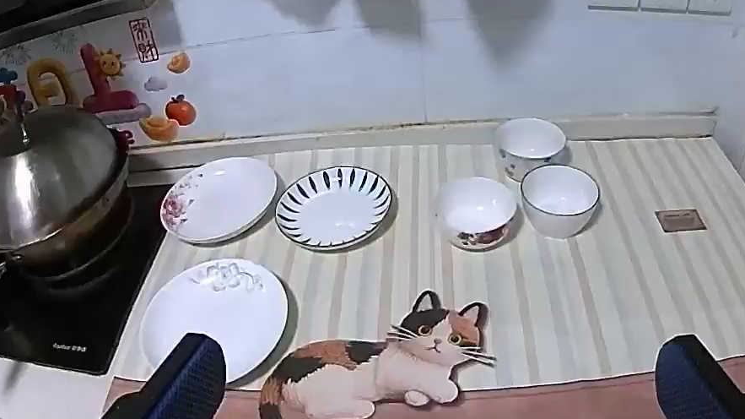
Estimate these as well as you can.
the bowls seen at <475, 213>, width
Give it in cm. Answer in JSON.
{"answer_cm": 11.5}

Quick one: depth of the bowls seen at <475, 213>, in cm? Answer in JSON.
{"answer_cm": 76.0}

